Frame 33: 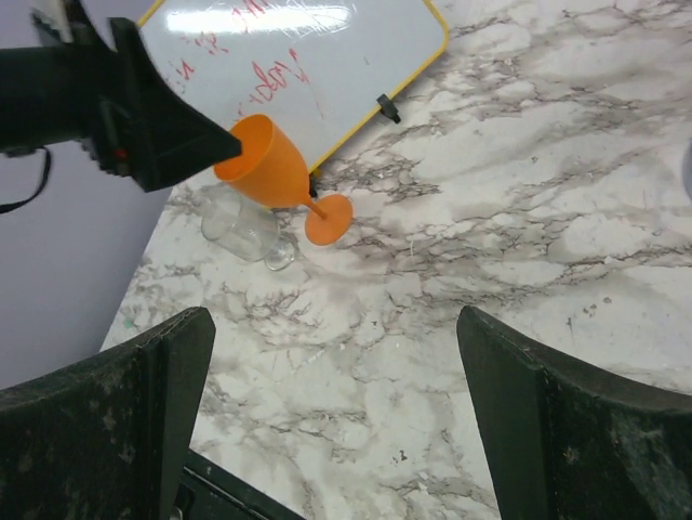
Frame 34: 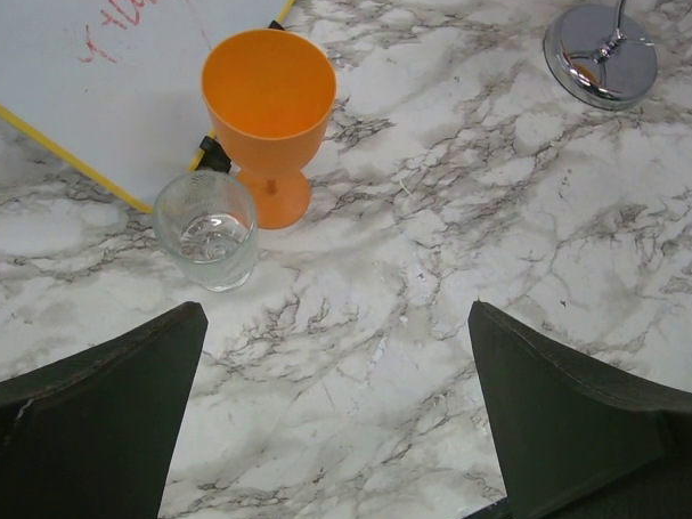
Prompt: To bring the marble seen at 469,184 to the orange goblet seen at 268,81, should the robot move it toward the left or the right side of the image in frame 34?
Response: left

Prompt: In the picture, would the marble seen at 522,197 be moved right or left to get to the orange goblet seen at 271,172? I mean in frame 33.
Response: left

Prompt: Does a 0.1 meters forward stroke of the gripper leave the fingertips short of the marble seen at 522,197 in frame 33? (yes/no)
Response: yes

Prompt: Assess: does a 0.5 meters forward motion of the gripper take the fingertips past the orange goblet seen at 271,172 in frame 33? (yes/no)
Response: yes

